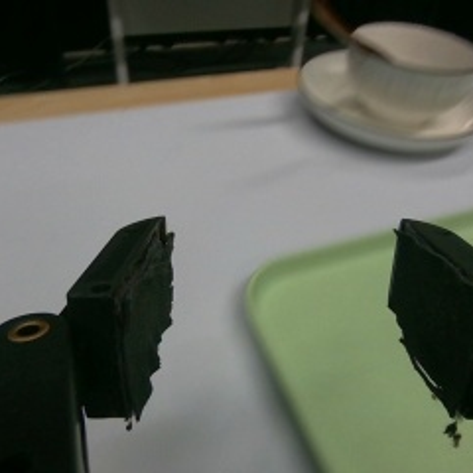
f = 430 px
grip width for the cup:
0.104 m.
